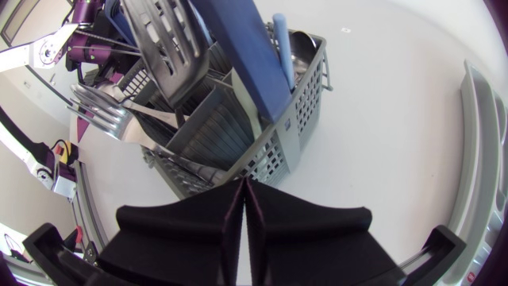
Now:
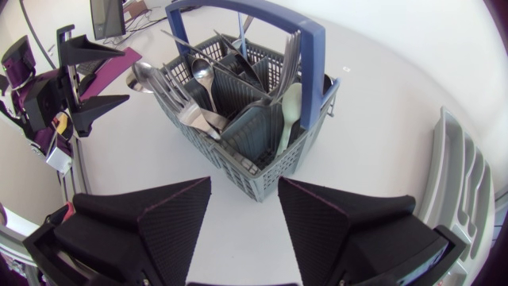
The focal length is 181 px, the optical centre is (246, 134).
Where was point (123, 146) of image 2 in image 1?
[119, 161]
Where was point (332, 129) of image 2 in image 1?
[338, 105]
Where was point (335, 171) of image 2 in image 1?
[346, 161]
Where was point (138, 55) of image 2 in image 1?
hidden
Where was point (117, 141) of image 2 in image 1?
[114, 157]
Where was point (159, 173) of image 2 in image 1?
[149, 186]
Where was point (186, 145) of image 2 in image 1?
hidden
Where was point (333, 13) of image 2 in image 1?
out of view
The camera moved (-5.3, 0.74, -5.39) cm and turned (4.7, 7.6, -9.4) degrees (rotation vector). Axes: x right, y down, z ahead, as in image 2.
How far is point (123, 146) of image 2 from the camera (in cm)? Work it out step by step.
In image 1: (119, 161)
Lens distortion: too large to triangulate
Estimated depth: about 32.1 cm
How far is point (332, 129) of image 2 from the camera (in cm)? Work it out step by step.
In image 1: (338, 105)
Lens distortion: too large to triangulate
Estimated depth: about 28.7 cm
